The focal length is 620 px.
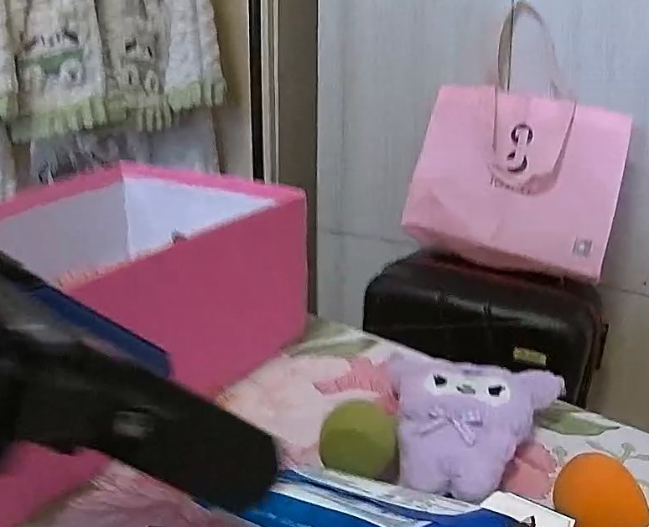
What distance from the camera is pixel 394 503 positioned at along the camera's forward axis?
0.228 metres

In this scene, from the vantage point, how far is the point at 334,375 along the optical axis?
415mm

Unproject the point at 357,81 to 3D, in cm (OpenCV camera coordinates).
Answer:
(5.8, -33.1, 109.9)

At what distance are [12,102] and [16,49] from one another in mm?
101

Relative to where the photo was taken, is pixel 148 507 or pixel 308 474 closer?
pixel 308 474

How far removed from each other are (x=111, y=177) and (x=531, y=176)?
606 mm

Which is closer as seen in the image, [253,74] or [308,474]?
[308,474]

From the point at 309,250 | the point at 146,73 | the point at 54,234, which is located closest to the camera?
the point at 54,234

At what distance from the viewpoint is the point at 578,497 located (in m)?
0.266

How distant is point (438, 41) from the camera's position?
100.7 centimetres

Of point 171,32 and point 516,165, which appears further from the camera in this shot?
point 171,32

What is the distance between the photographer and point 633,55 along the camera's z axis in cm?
85.9

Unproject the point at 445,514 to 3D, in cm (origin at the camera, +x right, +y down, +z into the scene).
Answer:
(4.7, 9.4, 22.2)

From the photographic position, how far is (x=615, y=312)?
99.3 cm

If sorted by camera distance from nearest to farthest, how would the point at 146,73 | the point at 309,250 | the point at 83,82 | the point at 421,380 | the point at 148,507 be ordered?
the point at 148,507 → the point at 421,380 → the point at 83,82 → the point at 146,73 → the point at 309,250

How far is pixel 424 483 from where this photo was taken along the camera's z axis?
0.960ft

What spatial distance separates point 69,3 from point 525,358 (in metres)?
0.982

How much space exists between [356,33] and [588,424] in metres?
0.882

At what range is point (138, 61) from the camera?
116.4 centimetres

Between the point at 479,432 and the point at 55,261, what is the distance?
0.369 m

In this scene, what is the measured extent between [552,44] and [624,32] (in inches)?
4.68

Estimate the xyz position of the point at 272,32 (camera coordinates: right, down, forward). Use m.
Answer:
(-0.108, -0.497, 1.267)

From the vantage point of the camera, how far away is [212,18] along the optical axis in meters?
1.214
